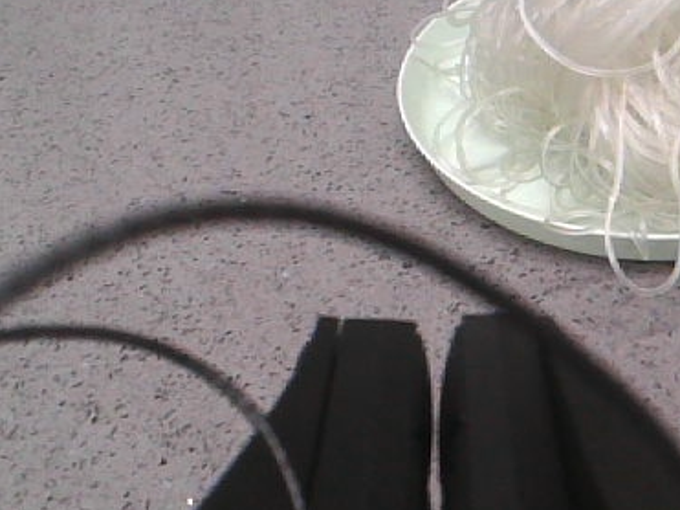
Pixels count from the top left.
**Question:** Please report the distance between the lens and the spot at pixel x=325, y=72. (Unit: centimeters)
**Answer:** Looks like 39.2 centimeters.

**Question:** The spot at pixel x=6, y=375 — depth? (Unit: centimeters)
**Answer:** 29.7 centimeters.

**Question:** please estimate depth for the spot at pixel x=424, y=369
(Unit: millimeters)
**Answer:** It's about 102 millimeters away.

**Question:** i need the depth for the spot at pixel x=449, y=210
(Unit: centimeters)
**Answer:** Around 31.5 centimeters.

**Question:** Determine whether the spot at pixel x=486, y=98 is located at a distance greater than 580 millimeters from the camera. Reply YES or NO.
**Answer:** NO

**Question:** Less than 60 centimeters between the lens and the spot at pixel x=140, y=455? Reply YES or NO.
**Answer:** YES

